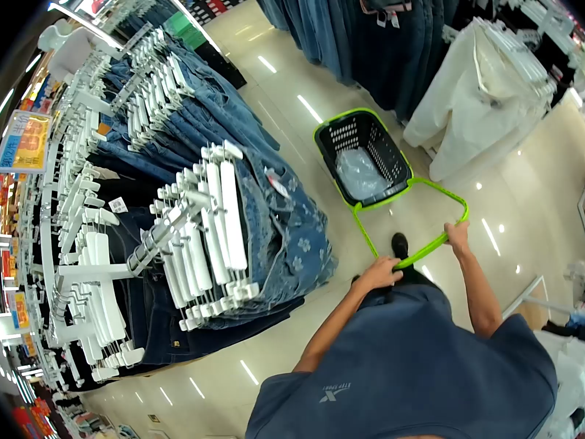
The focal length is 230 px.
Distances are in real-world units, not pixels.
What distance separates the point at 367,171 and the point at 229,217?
1.302 metres

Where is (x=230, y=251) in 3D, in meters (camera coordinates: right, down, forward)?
(-0.105, 0.053, 0.363)

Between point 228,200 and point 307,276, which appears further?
point 307,276

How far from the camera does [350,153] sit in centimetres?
150.4

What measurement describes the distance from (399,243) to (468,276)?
0.929m

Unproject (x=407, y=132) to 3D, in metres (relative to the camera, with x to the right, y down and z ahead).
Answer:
(0.746, -0.588, 1.261)

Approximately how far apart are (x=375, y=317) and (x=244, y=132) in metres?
0.708

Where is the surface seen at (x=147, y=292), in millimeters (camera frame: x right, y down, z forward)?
(-289, 137, 359)

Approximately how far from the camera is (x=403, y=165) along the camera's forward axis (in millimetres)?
1045

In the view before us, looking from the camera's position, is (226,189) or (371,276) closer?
(226,189)

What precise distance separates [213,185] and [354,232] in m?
1.173

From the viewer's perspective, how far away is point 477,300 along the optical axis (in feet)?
1.112

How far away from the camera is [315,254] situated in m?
0.627

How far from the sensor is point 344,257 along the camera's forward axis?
4.832ft

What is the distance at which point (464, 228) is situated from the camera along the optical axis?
0.497 metres

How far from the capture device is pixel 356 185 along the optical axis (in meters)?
1.433

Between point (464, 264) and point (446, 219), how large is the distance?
41.79 inches

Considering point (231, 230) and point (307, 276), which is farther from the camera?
point (307, 276)

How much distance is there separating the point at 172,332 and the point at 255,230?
0.911 ft

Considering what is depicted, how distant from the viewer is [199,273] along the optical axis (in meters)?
0.385

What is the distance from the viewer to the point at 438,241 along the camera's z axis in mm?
539
